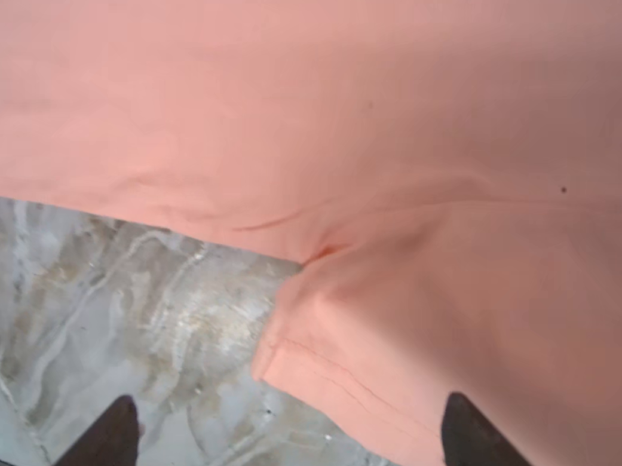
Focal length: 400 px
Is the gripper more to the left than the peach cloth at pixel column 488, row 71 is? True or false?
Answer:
True.
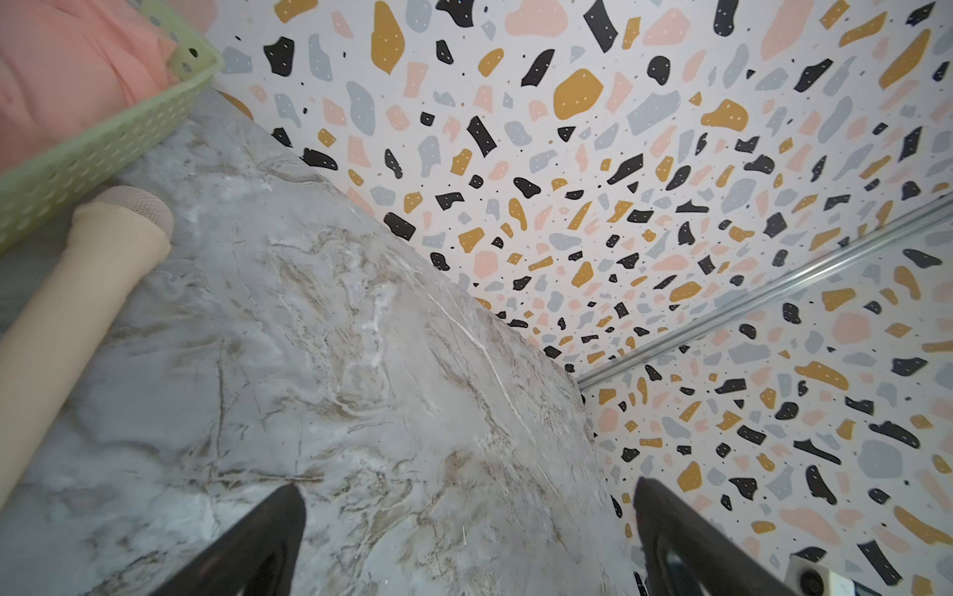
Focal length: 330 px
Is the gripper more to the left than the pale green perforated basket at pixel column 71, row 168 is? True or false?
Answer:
False.
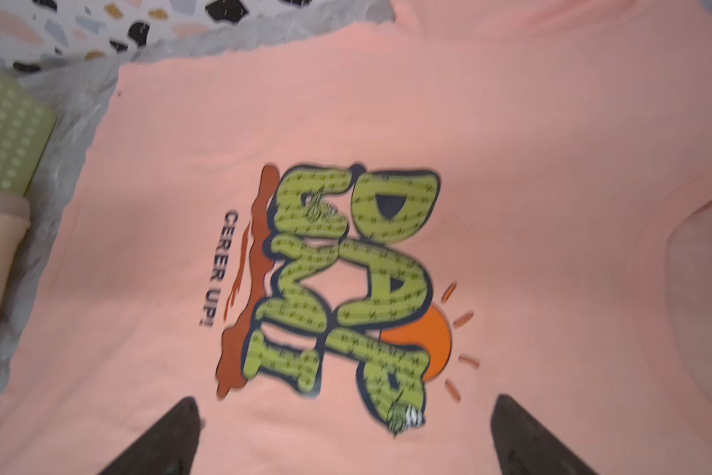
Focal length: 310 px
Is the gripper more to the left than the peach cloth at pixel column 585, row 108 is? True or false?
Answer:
True.
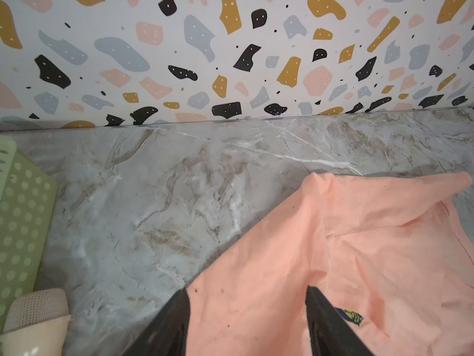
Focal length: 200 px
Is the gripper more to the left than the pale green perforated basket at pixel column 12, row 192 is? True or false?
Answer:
False.
